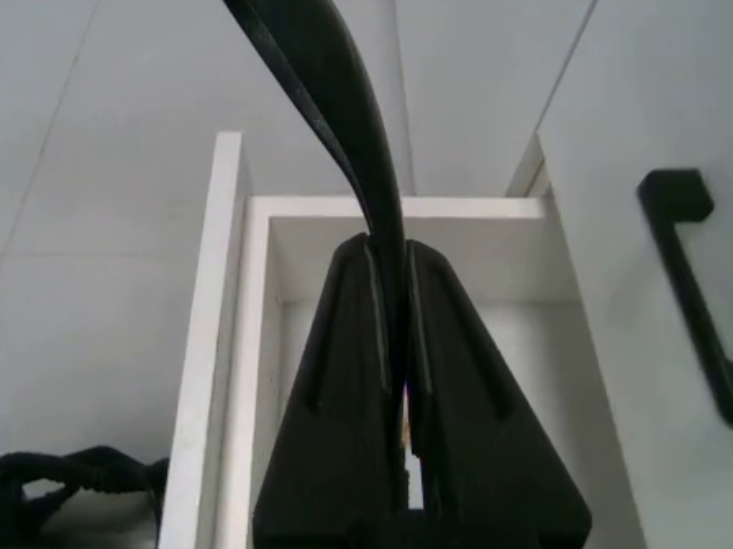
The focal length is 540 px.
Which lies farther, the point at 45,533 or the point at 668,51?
the point at 45,533

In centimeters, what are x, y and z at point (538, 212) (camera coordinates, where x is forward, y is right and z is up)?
(40.0, 12.7, 4.7)

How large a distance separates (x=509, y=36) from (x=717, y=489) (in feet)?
1.17

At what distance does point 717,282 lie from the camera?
208mm

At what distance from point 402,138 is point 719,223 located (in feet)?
3.03

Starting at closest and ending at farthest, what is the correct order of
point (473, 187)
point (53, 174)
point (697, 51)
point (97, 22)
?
1. point (697, 51)
2. point (473, 187)
3. point (53, 174)
4. point (97, 22)

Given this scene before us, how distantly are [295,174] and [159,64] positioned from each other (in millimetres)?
476

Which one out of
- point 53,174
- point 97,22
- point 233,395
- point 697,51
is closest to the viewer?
point 697,51

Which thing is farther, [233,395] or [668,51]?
[233,395]

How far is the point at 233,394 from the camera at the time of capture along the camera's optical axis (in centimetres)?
31.9

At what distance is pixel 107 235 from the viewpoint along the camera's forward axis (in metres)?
0.98

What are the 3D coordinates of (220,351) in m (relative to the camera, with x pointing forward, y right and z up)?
(0.304, -0.083, -0.043)

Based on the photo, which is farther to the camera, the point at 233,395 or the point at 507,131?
the point at 507,131

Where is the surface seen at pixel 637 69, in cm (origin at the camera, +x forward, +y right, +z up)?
(26.1, 13.0, 9.9)

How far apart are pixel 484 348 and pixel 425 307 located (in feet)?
0.04

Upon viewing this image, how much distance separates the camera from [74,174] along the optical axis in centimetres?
105.3

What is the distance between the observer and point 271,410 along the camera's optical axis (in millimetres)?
382

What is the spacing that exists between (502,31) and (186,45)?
1.02 metres

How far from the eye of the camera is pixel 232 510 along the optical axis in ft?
0.95

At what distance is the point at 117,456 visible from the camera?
0.62m

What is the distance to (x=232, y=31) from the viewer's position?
4.176 ft

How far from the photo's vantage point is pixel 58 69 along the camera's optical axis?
3.973ft

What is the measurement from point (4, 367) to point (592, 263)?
3.015 ft
